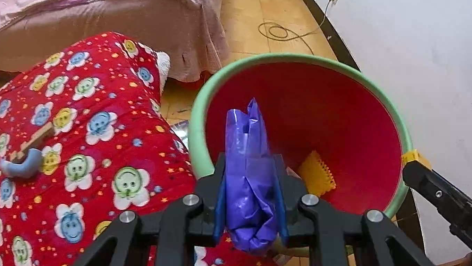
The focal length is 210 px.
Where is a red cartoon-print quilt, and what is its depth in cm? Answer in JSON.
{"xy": [112, 158], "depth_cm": 15.8}
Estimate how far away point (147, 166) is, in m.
0.160
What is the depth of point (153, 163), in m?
0.163
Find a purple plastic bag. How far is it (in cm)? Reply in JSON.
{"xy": [251, 222], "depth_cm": 8.1}
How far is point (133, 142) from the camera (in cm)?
17.1
